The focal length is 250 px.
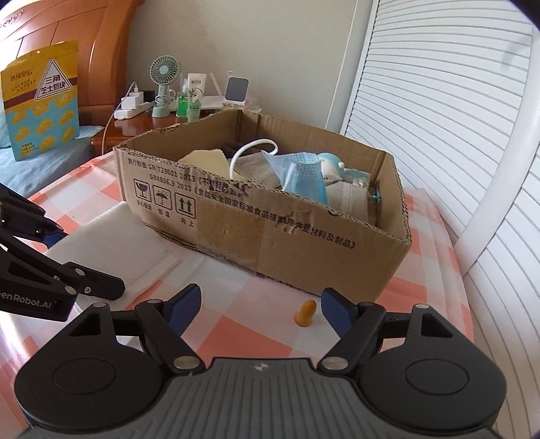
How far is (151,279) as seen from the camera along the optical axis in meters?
0.184

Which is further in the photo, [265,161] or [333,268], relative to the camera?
[265,161]

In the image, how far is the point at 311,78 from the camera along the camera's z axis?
82.6 cm

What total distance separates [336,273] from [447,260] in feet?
0.683

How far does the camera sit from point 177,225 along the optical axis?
0.684 feet

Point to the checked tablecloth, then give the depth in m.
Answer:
(435, 280), 0.224 m

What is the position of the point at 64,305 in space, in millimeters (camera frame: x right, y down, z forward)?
(-99, 37, 94)

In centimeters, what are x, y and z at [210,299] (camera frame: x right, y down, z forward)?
(-3.7, 5.1, 18.2)

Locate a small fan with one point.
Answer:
(164,86)

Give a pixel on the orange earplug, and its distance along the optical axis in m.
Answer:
[305,313], 0.168 m

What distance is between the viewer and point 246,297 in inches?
7.43

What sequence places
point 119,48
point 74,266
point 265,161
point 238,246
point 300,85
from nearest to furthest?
point 74,266 → point 238,246 → point 265,161 → point 119,48 → point 300,85

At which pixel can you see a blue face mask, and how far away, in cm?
(304,177), 16.5 cm

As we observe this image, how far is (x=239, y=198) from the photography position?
168 mm

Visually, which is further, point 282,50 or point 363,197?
point 282,50

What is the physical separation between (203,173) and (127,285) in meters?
0.101

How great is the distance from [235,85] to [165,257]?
0.641 m

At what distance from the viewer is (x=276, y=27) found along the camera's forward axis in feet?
2.290

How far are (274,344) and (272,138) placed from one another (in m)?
0.317

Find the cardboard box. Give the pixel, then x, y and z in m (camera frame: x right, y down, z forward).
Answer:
(304,243), at (0.029, 0.008, 0.168)

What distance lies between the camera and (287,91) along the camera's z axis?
0.863 m

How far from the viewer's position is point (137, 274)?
17.8 cm
